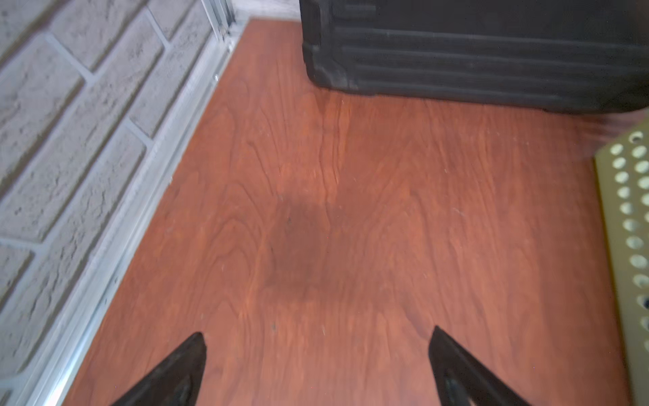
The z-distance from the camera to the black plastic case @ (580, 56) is 207 mm.
